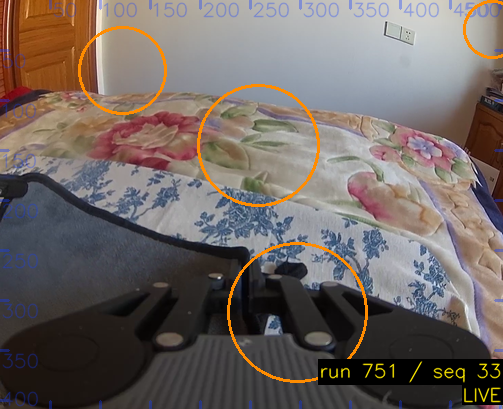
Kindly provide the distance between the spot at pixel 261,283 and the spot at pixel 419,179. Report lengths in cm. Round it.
~47cm

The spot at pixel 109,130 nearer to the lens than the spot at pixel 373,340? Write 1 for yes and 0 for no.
0

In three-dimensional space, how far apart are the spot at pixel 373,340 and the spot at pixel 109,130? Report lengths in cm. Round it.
roughly 60cm

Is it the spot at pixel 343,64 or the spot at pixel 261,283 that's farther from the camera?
Looks like the spot at pixel 343,64.

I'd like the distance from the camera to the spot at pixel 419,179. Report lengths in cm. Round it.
The camera is 42cm from the spot at pixel 419,179.

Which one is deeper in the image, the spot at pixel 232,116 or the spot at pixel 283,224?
That would be the spot at pixel 232,116.

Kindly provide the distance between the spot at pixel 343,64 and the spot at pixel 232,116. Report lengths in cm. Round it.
Close to 92cm.

